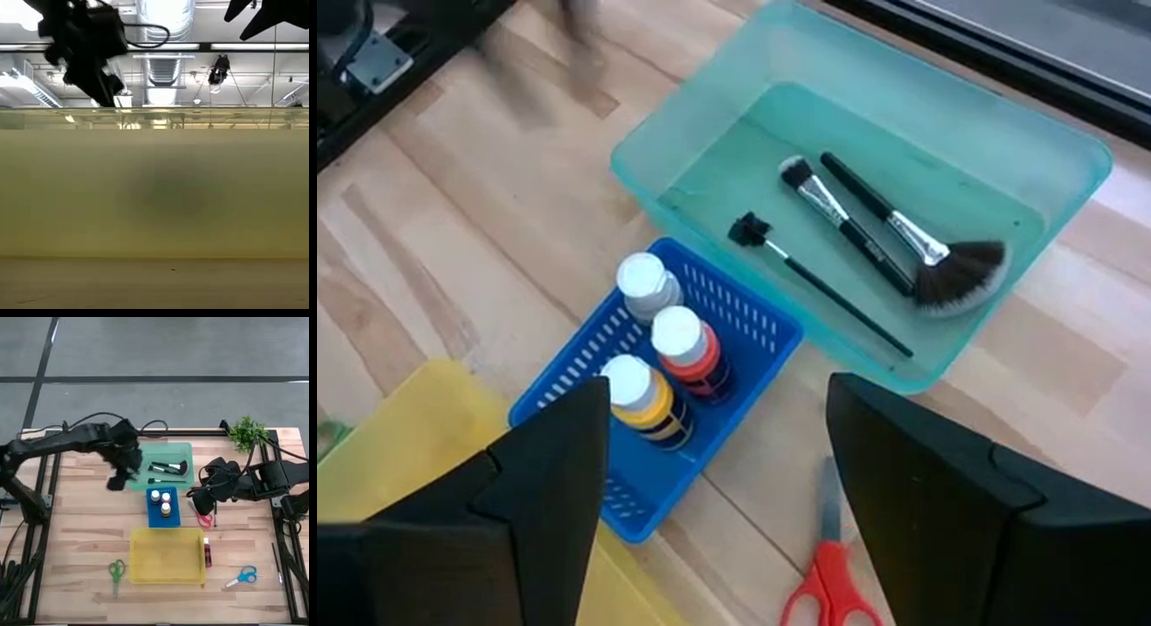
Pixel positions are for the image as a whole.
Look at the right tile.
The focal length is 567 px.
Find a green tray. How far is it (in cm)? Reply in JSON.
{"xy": [1028, 148], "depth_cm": 34.8}
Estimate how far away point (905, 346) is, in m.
0.356
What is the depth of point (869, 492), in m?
0.096
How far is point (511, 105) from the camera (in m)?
0.529
